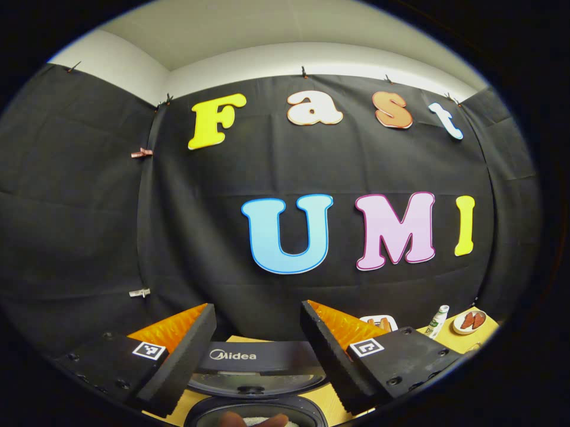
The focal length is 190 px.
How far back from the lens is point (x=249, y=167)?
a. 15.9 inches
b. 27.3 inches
b
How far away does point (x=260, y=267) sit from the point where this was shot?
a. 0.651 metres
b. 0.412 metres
a
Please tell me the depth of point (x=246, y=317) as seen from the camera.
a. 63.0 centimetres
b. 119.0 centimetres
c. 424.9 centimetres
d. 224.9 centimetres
a
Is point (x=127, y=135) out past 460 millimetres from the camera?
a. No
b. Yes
b
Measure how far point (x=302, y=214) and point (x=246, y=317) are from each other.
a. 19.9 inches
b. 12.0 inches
a
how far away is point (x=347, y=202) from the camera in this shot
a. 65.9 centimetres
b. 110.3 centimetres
a
